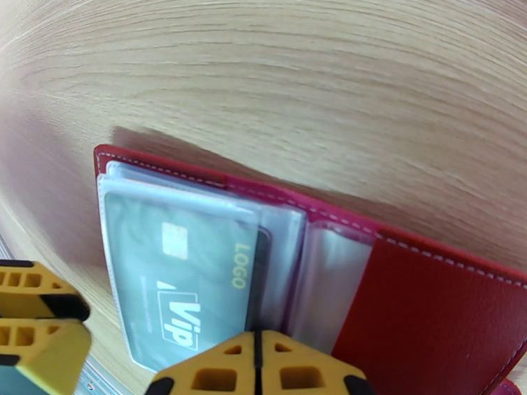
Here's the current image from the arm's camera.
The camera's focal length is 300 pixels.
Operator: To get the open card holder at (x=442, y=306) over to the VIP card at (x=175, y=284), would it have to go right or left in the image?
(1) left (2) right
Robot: 1
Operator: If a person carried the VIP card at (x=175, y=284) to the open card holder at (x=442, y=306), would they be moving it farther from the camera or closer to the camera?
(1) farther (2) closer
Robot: 2
